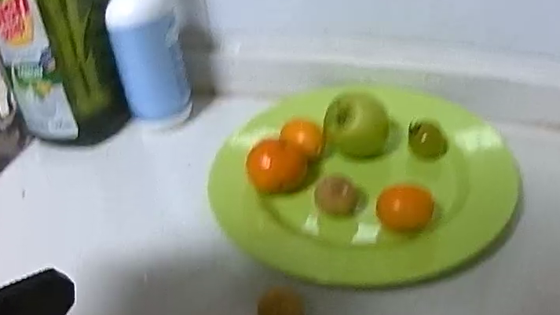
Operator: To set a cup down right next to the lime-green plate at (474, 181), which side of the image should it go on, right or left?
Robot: Right
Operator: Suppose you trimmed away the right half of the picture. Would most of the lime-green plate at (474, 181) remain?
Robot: No
